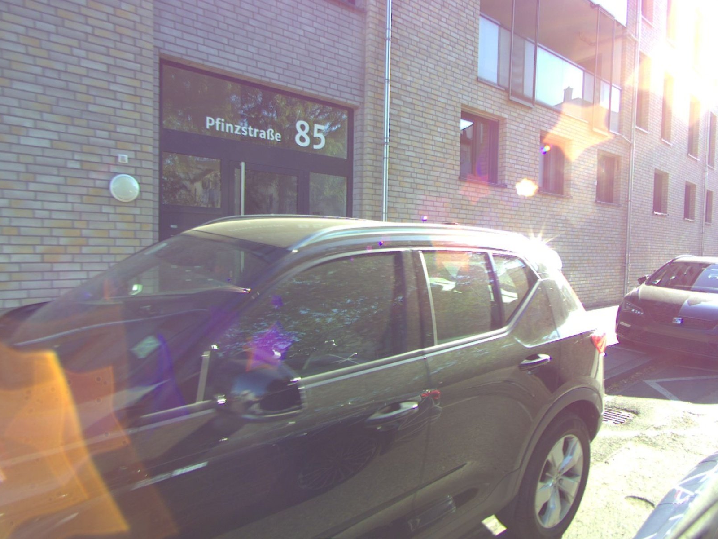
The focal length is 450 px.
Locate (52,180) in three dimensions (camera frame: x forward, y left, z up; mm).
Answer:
(4050, 2923, 816)

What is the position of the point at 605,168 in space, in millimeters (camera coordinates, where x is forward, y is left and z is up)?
(12033, -6398, 2541)

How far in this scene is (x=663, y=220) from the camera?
14.2 metres

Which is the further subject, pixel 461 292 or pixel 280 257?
pixel 461 292

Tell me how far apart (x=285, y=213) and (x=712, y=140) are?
67.0 feet

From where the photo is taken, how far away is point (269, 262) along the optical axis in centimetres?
157

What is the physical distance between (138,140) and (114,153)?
297 mm

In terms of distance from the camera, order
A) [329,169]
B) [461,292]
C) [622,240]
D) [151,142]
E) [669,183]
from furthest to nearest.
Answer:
[669,183], [622,240], [329,169], [151,142], [461,292]

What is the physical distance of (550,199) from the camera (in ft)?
32.4

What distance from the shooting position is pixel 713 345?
6.21 metres

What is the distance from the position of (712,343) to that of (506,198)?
3904mm

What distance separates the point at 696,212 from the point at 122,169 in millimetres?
19320

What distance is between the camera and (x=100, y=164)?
4.30 meters

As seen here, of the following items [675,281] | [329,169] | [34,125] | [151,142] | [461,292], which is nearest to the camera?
[461,292]

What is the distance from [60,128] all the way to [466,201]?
6.18m

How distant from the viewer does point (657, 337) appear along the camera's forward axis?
6.67 m

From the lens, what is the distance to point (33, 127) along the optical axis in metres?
3.93

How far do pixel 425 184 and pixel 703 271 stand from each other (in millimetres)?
5317

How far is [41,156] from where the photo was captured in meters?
3.98

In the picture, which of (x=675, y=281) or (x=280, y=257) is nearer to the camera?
(x=280, y=257)

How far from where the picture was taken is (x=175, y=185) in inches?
269

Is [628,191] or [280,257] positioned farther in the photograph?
[628,191]

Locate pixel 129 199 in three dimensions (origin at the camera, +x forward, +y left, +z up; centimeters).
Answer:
(450, 241, 70)
